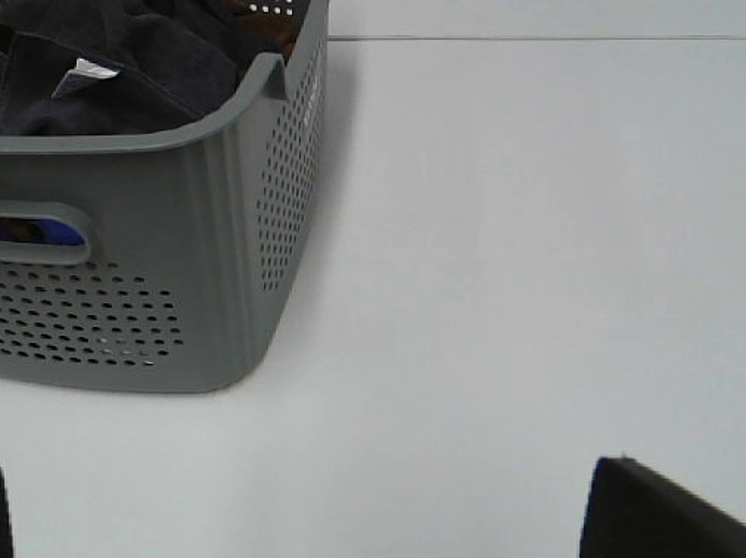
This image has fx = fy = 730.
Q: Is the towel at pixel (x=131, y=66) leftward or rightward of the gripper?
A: left
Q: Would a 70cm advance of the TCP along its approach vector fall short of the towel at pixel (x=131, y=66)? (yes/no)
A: No
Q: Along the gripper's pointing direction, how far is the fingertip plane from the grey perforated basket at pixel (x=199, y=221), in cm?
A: 22.1
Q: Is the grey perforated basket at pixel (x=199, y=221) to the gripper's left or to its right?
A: left
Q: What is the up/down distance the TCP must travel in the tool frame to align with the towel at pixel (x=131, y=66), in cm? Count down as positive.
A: -5.8
